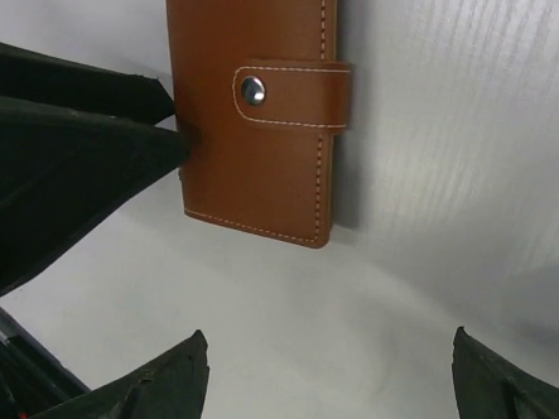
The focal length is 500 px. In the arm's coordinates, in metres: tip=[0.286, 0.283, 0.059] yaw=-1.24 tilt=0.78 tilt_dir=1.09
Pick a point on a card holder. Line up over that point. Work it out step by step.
Card holder: at (263, 88)
Where the gripper would land: (400, 301)
Error right in the image ≈ -0.042 m
Error up in the image ≈ 0.075 m
Image right, in the arm's axes = (cos(yaw), sin(yaw)) = (cos(-1.24), sin(-1.24)) = (0.325, -0.946)
Image up, in the arm's axes = (-sin(yaw), cos(yaw)) = (0.946, 0.325)
Move = error right × image right + error up × image up = -0.042 × (0.325, -0.946) + 0.075 × (0.946, 0.325) = (0.057, 0.064) m
Target = tip + move = (0.286, 0.283) + (0.057, 0.064) = (0.343, 0.347) m
Length of the move = √(0.057² + 0.064²) = 0.086 m
Already lined up (within 0.02 m)? 0.086 ≥ 0.02, so no
